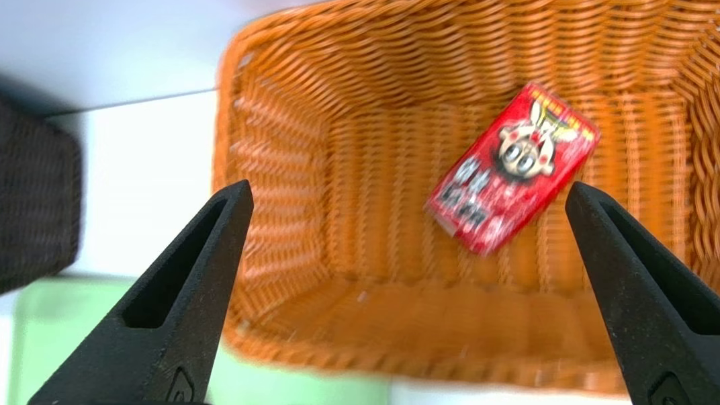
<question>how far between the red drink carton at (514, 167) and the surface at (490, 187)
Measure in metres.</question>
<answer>My estimate is 0.016 metres.</answer>
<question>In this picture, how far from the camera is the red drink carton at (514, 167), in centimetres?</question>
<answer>Maybe 23.6 centimetres.</answer>
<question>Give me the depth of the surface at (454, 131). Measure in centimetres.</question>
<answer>It's about 29.0 centimetres away.</answer>
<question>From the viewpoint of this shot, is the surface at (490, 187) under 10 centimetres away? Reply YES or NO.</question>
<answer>NO.</answer>
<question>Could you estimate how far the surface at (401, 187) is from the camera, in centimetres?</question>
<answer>It's about 29.6 centimetres away.</answer>
